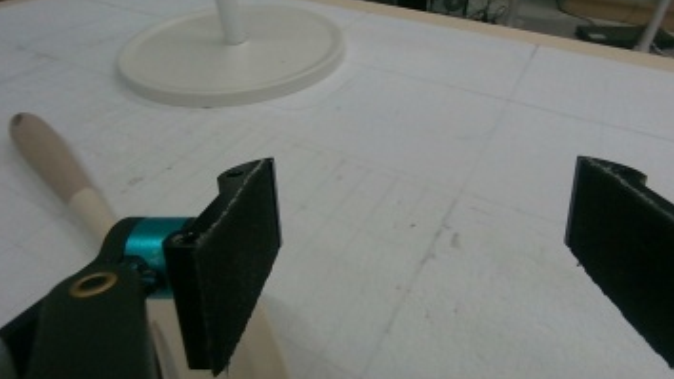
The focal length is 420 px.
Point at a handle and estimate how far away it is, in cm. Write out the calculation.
Position in the image: (42, 147)
Opposite edges: (50, 185), (77, 161)
Apparent size = sqrt((77 - 50)^2 + (185 - 161)^2) = 36 px
True size: about 2.1 cm
Depth = focal length * true size / apparent size = 420 * 2.1 / 36 = 24.5 cm
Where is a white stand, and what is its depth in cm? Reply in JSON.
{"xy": [244, 56], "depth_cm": 37.5}
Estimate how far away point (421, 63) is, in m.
0.393
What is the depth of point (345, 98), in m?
0.340
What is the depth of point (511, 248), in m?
0.220
